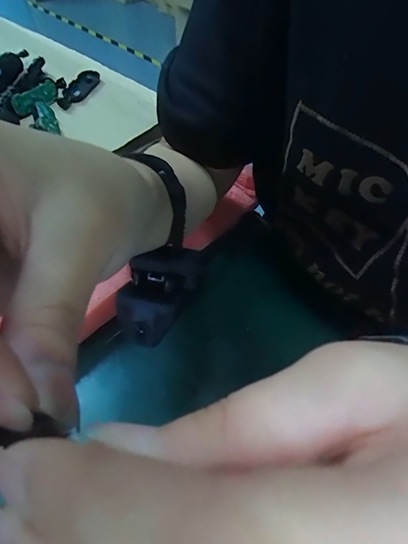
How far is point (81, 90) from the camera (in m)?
0.34
